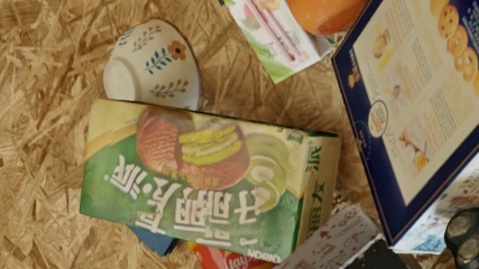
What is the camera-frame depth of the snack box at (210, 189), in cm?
92.3
